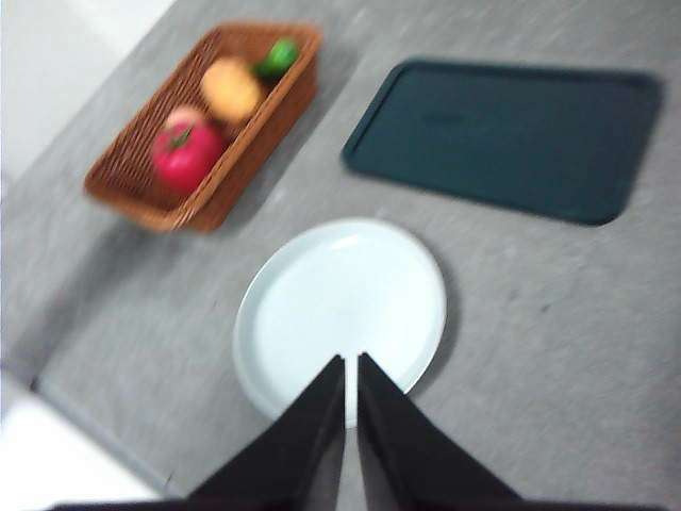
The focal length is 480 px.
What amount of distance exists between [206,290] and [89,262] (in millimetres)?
192

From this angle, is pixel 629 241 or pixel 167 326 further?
pixel 167 326

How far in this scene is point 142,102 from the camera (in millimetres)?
730

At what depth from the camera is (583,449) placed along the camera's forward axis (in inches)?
11.94

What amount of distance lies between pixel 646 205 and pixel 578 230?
2.01 inches

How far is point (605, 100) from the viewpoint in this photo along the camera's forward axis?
0.420 metres

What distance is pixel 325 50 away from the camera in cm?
62.2

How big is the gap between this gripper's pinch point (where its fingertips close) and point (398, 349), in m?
0.260

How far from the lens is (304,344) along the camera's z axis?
41.0cm

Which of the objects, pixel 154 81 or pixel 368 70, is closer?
pixel 368 70

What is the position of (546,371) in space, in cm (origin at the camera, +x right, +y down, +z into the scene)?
(13.7, 8.1, 33.4)

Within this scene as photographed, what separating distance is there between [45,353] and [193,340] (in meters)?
0.195

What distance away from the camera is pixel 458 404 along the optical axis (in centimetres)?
34.4

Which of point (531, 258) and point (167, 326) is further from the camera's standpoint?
point (167, 326)

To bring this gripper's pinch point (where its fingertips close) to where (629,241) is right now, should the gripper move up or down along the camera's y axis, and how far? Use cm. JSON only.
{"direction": "up", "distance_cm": 3.9}

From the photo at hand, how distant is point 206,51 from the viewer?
2.073 feet

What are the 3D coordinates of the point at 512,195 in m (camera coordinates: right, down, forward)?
(0.138, -0.050, 0.406)

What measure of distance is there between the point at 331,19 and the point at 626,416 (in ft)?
1.911

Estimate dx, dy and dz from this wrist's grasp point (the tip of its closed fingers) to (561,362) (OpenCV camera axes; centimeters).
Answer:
(14.5, 4.5, 21.0)

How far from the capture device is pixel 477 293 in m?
0.380

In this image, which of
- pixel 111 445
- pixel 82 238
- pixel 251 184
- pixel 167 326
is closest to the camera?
pixel 111 445

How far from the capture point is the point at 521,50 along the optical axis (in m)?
0.493

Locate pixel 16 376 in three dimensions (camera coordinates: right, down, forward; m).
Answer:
(-0.365, 0.134, 0.527)

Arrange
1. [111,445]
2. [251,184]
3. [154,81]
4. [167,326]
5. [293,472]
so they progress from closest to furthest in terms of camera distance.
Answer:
1. [293,472]
2. [111,445]
3. [167,326]
4. [251,184]
5. [154,81]

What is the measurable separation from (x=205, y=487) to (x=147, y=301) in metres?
0.481

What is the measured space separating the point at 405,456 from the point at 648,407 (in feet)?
0.966

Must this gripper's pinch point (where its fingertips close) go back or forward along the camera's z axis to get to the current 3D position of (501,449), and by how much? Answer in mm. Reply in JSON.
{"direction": "forward", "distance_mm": 197}
